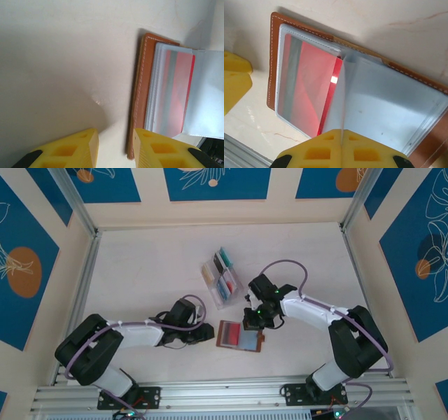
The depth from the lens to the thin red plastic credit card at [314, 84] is 13.8 cm.
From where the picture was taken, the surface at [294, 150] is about 6.8 cm away.
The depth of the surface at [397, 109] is 11.5 cm.
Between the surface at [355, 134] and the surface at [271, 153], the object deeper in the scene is the surface at [271, 153].
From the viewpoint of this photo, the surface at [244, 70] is 17.5 cm away.
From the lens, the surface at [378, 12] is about 10.0 cm away.
